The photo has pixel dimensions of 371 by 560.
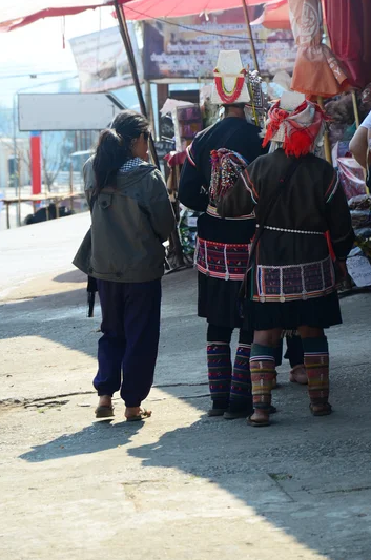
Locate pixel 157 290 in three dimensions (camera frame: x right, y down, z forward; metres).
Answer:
(-0.16, 0.06, 8.82)

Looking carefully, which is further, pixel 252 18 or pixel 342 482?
pixel 252 18

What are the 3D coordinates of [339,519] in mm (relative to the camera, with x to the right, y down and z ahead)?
(571, 885, 5921)

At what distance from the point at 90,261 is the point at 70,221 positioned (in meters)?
27.1

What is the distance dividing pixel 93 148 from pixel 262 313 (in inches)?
62.0

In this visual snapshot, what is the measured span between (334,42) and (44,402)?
4.85 meters

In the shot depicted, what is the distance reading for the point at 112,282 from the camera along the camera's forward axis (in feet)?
28.8

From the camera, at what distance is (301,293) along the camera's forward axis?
8.10m

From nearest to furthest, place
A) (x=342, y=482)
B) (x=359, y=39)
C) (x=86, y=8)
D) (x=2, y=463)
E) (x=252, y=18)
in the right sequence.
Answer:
(x=342, y=482) < (x=2, y=463) < (x=359, y=39) < (x=86, y=8) < (x=252, y=18)

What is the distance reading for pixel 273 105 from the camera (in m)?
8.12

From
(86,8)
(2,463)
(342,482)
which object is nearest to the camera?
(342,482)

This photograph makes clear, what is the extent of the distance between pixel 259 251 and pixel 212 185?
448 mm

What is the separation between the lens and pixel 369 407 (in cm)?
863

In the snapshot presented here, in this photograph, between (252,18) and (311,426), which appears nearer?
(311,426)

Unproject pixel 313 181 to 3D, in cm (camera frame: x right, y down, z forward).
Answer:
(64, -49, 797)

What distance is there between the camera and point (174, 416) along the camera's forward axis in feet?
29.5

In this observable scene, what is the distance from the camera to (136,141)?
8.69m

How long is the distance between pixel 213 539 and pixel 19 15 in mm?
11834

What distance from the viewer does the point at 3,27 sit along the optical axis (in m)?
18.0

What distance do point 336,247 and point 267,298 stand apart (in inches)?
18.2

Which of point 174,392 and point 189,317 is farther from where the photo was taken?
point 189,317

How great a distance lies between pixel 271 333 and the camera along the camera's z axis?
8.19m

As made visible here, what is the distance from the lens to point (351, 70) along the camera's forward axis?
13213 millimetres
